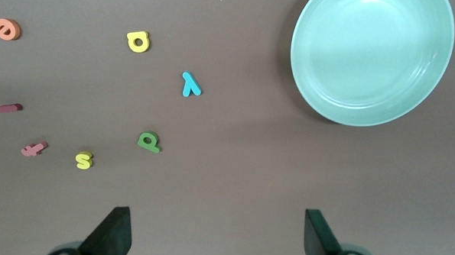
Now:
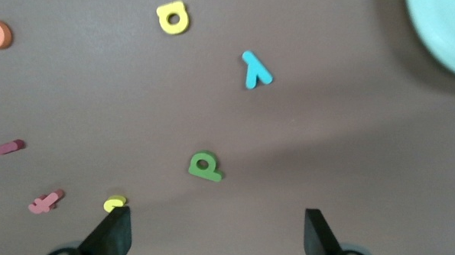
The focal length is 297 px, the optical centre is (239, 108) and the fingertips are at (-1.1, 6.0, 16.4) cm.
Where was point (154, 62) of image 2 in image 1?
[121, 68]
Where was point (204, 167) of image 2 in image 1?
[148, 142]
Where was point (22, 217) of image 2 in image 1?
[15, 157]
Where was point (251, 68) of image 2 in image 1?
[187, 83]
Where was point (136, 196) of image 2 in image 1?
[99, 154]
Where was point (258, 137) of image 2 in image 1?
[187, 128]
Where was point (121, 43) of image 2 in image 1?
[100, 51]
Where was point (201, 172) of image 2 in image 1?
[146, 145]
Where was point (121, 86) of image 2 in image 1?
[96, 79]
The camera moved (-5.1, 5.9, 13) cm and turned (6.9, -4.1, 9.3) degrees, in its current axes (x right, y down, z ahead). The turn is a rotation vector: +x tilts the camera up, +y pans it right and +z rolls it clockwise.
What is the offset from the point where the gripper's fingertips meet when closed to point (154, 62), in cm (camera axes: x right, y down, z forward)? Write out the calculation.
Match in image 1: (121, 68)
Lens distortion: small
Without the rotation = (121, 68) rotated by (-6.9, 4.1, -9.3) degrees = (144, 122)
Parallax in y = 122 - 62 = 60 px
Pixels from centre = 122 - 108 = 14 px
Depth = (focal length * move down - pixels from centre * move ahead) / parallax = (297 * 5.9 - 14 * 13) / 60 = (1752.3 - 182) / 60 = 1570.3 / 60 = 26.2 cm
Right of the camera = (x - centre x) * depth / focal length = (154 - 239) * 26.2 / 297 = -7.5 cm
Down from the camera = (y - centre y) * depth / focal length = (62 - 108) * 26.2 / 297 = -4.1 cm
Offset = (right, down, depth) - fingertips = (-7.5, -4.1, 26.2) - (-1.1, 6.0, 16.4) = (-6.4, -10.1, 9.8) cm
Between the fingers? no
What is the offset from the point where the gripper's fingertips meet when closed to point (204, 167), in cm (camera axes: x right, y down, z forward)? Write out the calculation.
Match in image 1: (148, 142)
Lens distortion: small
Without the rotation = (148, 142) rotated by (-6.9, 4.1, -9.3) degrees = (178, 191)
Parallax in x = 178 - 204 = -26 px
Pixels from centre = 178 - 239 = -61 px
Depth = (focal length * move right - pixels from centre * move ahead) / parallax = (297 * (-5.1) - (-61) * 13) / (-26) = (-1514.7 - (-793)) / (-26) = -721.7 / (-26) = 27.8 cm
Right of the camera = (x - centre x) * depth / focal length = (204 - 239) * 27.8 / 297 = -3.3 cm
Down from the camera = (y - centre y) * depth / focal length = (167 - 108) * 27.8 / 297 = 5.5 cm
Offset = (right, down, depth) - fingertips = (-3.3, 5.5, 27.8) - (-1.1, 6.0, 16.4) = (-2.2, -0.5, 11.4) cm
Between the fingers? no
